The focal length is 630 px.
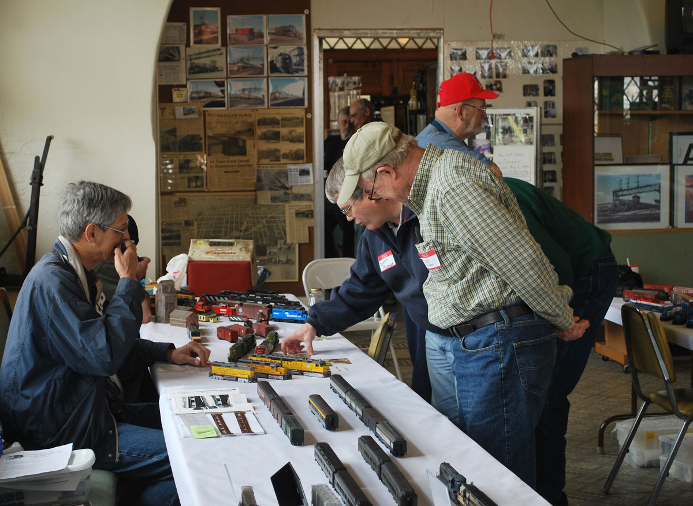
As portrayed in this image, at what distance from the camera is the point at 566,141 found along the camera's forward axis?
625cm

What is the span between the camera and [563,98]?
643cm

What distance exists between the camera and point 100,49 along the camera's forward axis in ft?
15.9

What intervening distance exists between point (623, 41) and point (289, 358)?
6.22 metres

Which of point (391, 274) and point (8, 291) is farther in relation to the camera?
point (8, 291)

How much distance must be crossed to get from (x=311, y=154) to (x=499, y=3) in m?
2.63

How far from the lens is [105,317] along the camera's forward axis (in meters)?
2.09

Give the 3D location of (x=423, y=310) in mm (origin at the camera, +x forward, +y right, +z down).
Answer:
(2281, 279, 210)

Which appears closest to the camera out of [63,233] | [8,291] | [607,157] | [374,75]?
[63,233]

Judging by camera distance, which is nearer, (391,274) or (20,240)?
(391,274)

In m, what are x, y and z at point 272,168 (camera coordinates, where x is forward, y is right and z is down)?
(6.85, -0.81, -0.92)

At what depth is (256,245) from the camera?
686 cm

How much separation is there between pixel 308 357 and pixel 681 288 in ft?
8.55

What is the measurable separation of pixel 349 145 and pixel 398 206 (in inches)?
13.8

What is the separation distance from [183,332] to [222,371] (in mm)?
856

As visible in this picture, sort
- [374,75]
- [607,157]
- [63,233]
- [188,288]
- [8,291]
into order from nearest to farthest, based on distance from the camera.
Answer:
[63,233]
[188,288]
[8,291]
[607,157]
[374,75]

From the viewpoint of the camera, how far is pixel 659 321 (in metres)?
2.90

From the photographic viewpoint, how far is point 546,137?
22.7 ft

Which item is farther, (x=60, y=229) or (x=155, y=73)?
(x=155, y=73)

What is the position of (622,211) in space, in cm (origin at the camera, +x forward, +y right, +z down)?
(603, 267, -40)

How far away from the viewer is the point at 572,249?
91.7 inches

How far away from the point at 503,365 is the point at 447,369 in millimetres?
424

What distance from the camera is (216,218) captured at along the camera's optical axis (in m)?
6.84
